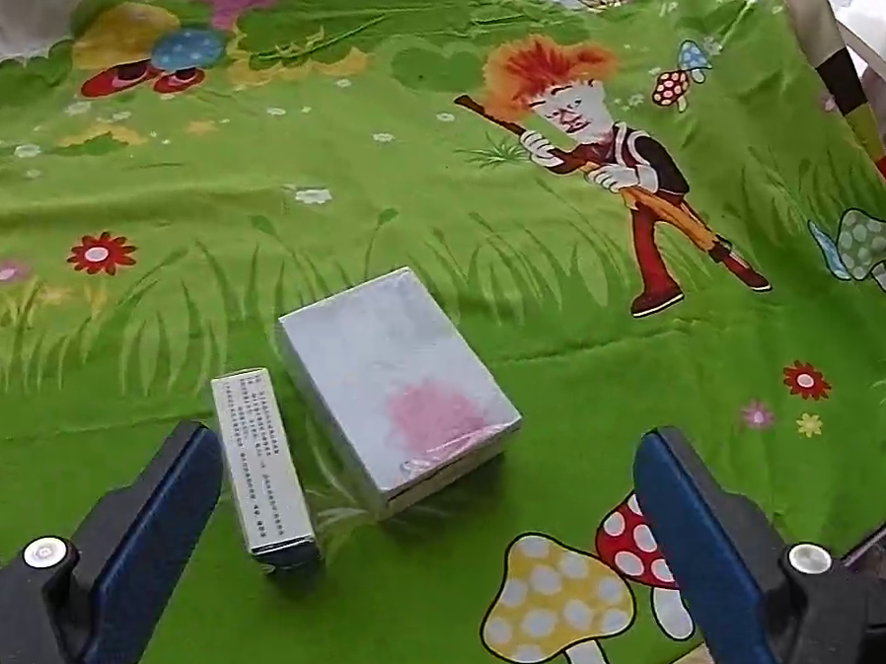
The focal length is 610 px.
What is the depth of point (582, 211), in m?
0.375
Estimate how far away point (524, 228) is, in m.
0.357
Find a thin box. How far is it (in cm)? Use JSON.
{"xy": [266, 484], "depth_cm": 20.1}
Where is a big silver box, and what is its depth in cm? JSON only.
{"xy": [400, 391], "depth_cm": 23.3}
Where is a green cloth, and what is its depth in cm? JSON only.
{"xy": [259, 213], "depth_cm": 33.6}
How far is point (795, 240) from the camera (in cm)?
35.1
